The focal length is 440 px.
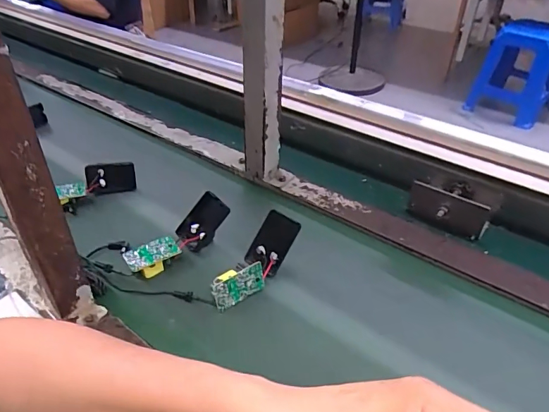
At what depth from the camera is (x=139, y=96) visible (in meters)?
1.000

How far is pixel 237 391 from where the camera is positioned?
0.866 feet

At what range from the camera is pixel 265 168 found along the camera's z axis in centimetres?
68.8

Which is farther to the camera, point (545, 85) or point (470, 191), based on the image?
point (545, 85)

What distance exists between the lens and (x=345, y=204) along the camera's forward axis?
651 mm

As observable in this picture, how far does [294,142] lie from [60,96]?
570 mm

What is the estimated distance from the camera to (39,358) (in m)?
0.314

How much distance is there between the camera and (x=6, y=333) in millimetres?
339

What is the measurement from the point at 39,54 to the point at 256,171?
0.920 metres

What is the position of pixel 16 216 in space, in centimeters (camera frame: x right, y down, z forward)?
(-23.4, 0.9, 38.6)

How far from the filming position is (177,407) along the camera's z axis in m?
0.272

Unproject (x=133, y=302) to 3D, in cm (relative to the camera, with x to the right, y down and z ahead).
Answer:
(-16.3, 11.1, 50.0)

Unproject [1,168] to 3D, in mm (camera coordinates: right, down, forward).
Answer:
(-230, -32, 356)

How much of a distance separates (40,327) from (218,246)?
10.51 inches

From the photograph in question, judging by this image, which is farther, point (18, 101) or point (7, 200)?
point (7, 200)

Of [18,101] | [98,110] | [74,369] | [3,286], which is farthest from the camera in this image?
[98,110]

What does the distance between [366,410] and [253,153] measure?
1.613ft

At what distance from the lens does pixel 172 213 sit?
644mm

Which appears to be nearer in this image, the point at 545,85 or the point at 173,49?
the point at 173,49

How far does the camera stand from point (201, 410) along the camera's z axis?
0.265m

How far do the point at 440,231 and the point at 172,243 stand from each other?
34.9 cm

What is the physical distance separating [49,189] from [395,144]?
0.492 metres

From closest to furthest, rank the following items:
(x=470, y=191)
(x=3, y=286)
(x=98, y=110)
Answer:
(x=3, y=286) → (x=470, y=191) → (x=98, y=110)
